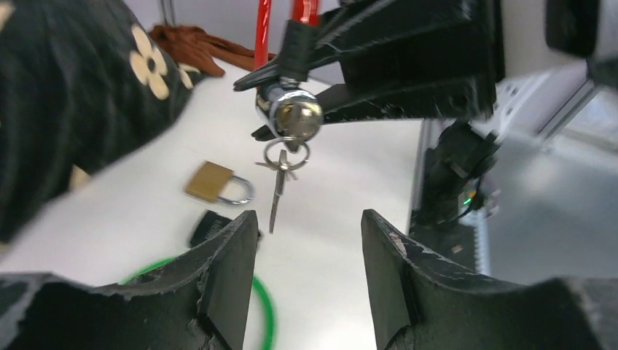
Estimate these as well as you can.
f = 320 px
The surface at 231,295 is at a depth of 4 inches.
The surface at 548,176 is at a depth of 27 inches.
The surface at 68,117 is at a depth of 16 inches.
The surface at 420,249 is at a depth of 4 inches.
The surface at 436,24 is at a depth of 5 inches.
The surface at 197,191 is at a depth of 19 inches.
